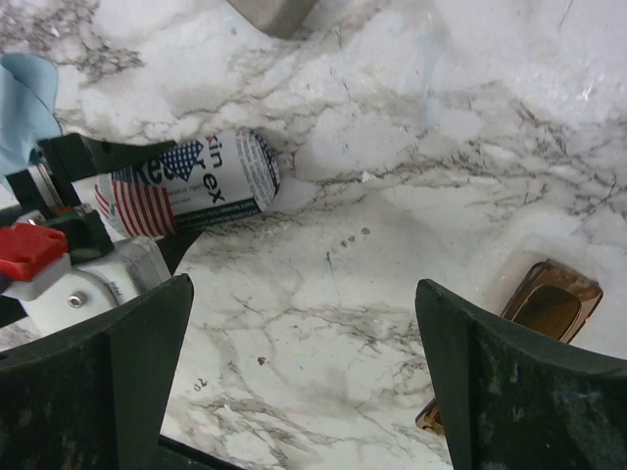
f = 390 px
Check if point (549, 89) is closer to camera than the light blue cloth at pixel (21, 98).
Yes.

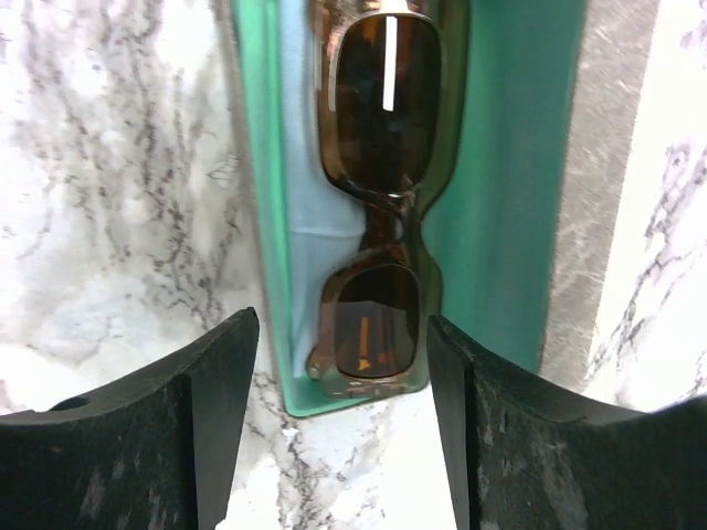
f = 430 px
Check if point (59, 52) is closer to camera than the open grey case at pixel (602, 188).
No.

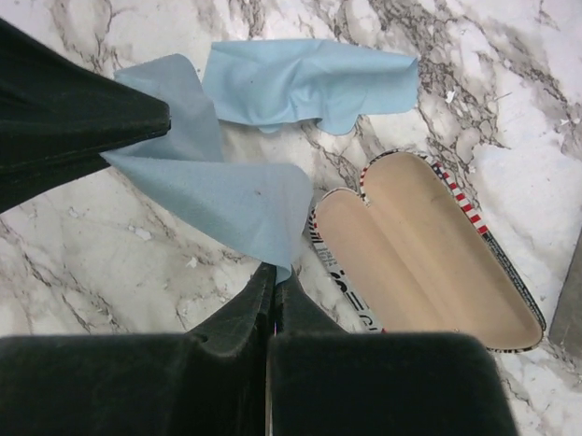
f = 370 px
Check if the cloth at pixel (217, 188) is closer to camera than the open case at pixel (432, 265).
Yes.

